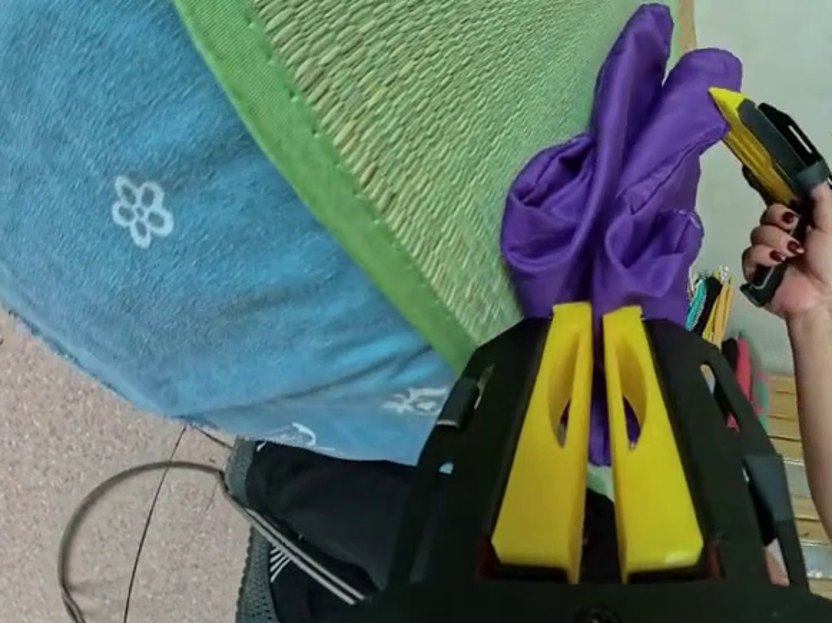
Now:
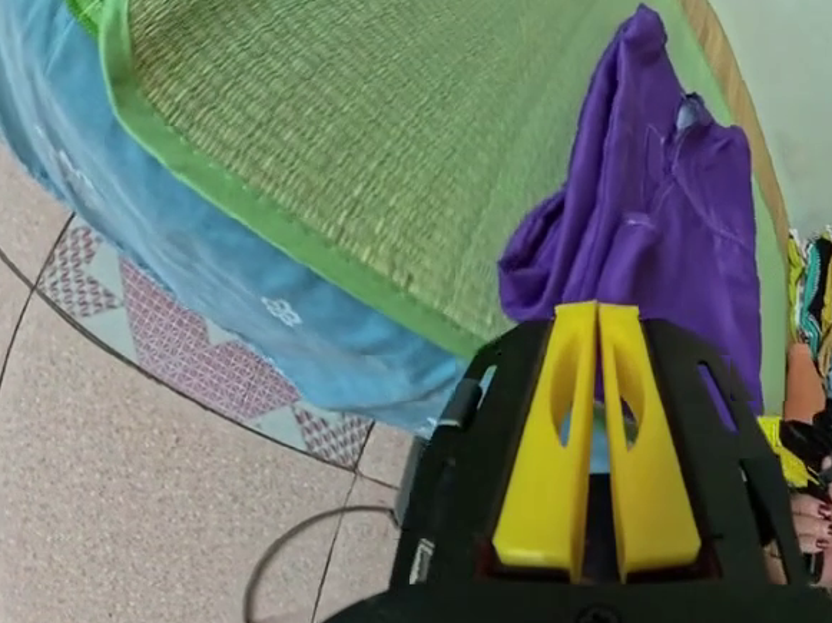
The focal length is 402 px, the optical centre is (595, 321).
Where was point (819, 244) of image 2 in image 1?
[709, 282]
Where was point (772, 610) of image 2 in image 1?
on the gripper
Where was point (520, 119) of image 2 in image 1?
[552, 50]
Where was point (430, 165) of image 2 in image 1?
[460, 47]
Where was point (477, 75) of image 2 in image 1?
out of view
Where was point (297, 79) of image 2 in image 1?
out of view
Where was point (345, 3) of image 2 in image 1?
out of view
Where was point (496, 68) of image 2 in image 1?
out of view
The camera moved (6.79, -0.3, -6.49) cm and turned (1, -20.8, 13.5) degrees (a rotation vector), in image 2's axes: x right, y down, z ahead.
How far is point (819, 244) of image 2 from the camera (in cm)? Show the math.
Match in image 1: (709, 282)
Lens distortion: too large to triangulate
Depth by eye ≈ 125.3 cm
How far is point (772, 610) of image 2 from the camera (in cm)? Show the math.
Match in image 1: it moves with the camera, so can't triangulate
Depth by eye ≈ 4.6 cm
